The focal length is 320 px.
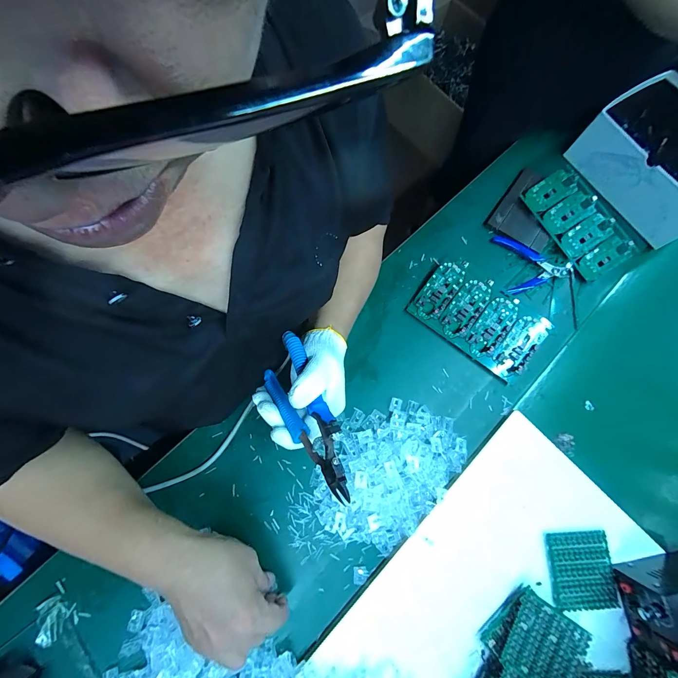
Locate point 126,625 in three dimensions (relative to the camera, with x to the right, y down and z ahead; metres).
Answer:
(-0.251, 0.338, 0.375)

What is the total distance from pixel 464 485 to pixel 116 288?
0.489m

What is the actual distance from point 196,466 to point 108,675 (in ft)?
0.768

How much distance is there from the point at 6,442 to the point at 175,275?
0.217m

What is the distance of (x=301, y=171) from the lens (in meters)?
0.236

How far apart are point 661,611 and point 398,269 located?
1.714 feet

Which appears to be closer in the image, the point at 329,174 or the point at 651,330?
the point at 329,174

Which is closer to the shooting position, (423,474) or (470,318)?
(423,474)

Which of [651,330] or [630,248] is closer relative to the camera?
[630,248]

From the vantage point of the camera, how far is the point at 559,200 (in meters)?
0.504

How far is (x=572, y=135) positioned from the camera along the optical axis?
510 millimetres

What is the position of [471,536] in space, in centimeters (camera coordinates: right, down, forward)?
(18.5, 27.5, 44.4)

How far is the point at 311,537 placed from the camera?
412 millimetres

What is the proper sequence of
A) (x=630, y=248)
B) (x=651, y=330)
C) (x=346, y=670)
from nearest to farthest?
(x=346, y=670) → (x=630, y=248) → (x=651, y=330)

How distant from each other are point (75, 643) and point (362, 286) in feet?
1.807

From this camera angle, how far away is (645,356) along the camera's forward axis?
2.281 feet

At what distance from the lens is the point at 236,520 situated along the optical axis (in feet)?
1.353

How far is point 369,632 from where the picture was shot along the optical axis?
0.395 m

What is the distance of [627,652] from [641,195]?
0.625 m

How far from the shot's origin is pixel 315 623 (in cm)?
38.7

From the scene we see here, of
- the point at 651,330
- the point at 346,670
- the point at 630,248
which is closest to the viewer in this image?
the point at 346,670

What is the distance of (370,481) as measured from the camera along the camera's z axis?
0.410m

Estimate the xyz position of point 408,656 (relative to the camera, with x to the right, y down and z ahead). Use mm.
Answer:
(84, 384, 385)
